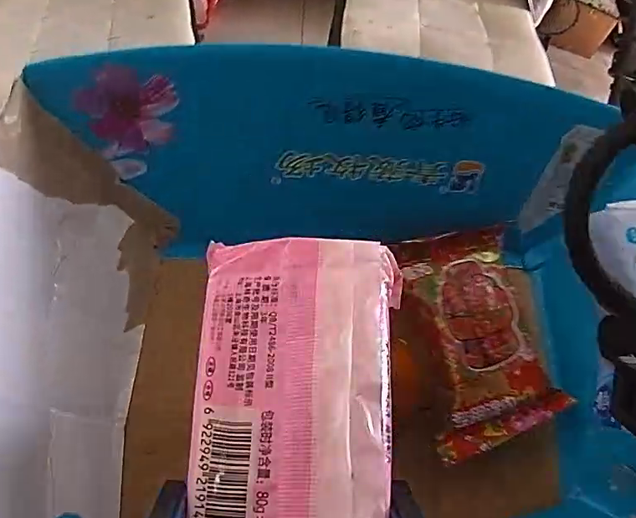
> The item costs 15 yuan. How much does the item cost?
15 yuan
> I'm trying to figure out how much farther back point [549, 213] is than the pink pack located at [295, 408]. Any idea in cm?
Roughly 19.5 cm
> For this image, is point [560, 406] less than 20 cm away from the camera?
No
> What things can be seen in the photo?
A blue cardboard box, a pink package, a red snack packet and pale cushions
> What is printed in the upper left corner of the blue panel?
A pink flower
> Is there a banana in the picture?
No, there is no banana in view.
